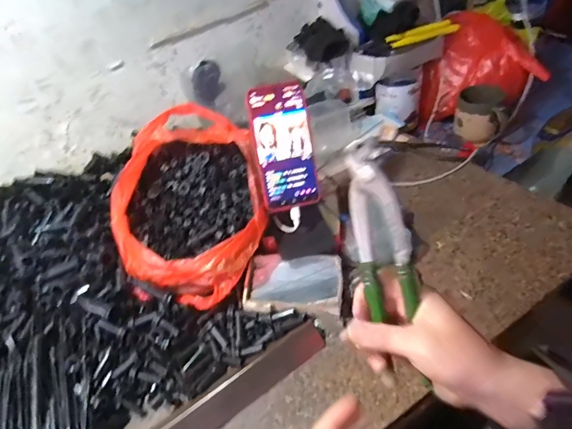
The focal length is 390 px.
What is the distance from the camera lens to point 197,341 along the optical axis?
1.650 ft

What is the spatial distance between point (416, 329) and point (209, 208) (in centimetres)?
35.9

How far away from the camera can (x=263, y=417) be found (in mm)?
437

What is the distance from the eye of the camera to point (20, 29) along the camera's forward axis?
0.600 meters

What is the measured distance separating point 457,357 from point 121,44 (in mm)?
700

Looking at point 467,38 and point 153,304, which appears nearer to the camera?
point 153,304

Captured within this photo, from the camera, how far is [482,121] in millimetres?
807

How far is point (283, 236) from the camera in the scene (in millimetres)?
572

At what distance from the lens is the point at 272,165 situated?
52.6 cm

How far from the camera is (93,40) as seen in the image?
2.158 ft

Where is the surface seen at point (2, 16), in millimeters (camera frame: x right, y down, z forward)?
(-438, -306, 580)

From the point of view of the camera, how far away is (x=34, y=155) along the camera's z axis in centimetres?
69.5

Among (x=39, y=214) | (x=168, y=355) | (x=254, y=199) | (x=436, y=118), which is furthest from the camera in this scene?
(x=436, y=118)

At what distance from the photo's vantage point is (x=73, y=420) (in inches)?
16.50

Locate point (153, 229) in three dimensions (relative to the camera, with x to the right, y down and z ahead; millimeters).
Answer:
(-191, 22, 554)

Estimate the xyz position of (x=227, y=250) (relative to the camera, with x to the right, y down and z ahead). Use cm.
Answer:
(-7.7, 4.7, 50.7)

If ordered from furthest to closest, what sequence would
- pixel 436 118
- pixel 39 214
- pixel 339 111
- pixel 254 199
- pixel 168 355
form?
pixel 436 118 > pixel 339 111 > pixel 39 214 > pixel 254 199 > pixel 168 355

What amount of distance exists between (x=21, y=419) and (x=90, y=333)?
0.111 metres

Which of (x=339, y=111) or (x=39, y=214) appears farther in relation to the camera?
(x=339, y=111)

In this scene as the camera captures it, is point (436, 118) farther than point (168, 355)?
Yes

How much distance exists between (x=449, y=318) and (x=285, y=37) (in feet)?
2.383

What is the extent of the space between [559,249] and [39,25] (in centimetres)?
85.0

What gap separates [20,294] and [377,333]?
1.641ft
